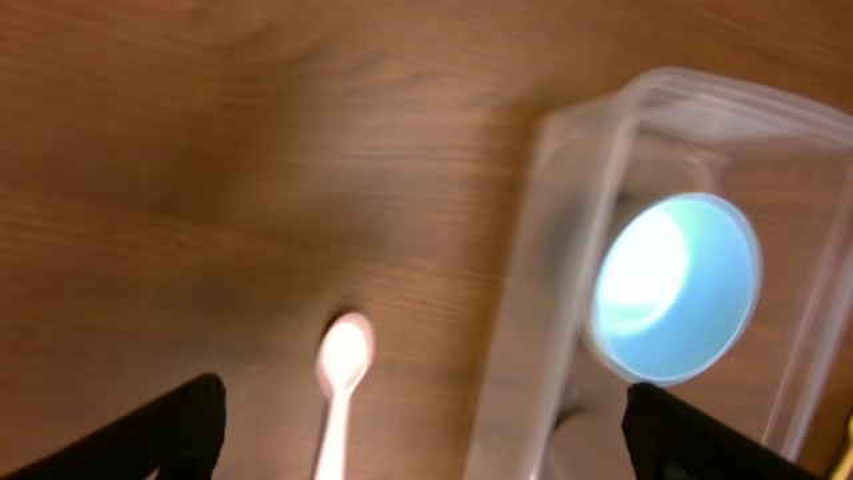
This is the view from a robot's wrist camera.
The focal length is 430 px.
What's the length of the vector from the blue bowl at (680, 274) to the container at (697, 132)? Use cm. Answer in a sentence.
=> The 3D distance between the blue bowl at (680, 274) and the container at (697, 132) comes to 10.2 centimeters.
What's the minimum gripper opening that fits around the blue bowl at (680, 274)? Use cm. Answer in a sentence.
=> For the blue bowl at (680, 274), the width is 10.1 centimeters.
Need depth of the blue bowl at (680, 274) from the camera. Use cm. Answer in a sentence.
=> The camera sees the blue bowl at (680, 274) at a depth of 31.3 centimeters.
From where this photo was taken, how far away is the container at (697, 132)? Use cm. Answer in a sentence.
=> The distance from the camera to the container at (697, 132) is 30.8 centimeters.
